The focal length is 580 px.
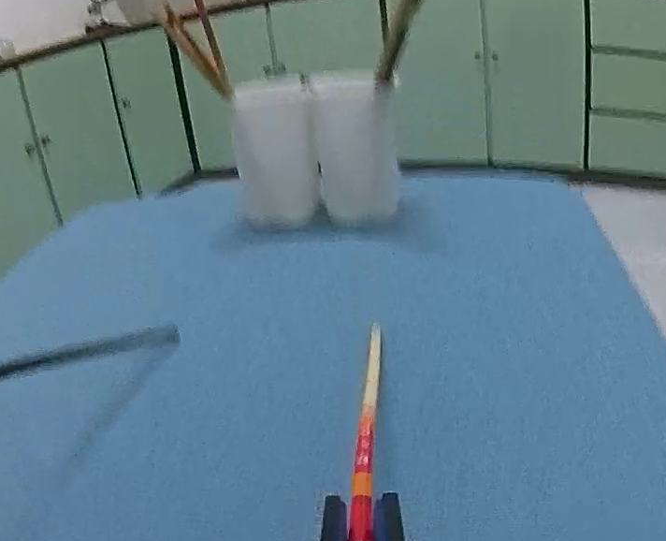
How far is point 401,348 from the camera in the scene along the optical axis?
335mm

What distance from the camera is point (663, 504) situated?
8.04 inches

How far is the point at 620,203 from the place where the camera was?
1.846m

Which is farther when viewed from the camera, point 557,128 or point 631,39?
point 557,128

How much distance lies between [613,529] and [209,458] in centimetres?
19.3

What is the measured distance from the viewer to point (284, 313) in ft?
1.273

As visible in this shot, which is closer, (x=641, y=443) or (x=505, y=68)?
(x=641, y=443)

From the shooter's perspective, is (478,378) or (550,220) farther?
(550,220)

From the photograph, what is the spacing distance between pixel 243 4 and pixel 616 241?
66.08 inches

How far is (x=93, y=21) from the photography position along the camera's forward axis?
2.497 meters

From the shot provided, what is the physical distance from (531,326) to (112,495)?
26.0 cm

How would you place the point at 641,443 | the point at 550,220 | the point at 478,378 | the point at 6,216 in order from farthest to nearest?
the point at 6,216 → the point at 550,220 → the point at 478,378 → the point at 641,443

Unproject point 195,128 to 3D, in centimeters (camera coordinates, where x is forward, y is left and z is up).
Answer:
(252.3, 62.5, 65.8)

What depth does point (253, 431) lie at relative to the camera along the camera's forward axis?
0.284m

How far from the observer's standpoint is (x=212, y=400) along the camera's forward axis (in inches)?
12.29

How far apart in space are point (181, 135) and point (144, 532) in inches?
96.50

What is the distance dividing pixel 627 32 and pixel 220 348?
1976mm

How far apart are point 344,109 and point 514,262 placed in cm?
18.6

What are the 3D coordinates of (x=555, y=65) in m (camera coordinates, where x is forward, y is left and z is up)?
(1.883, -0.783, 0.770)

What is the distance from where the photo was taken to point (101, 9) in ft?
8.038

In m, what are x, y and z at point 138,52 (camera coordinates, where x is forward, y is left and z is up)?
(2.169, 0.796, 0.921)

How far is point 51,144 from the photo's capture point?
1.766 metres

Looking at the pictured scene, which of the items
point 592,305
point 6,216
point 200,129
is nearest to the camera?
point 592,305
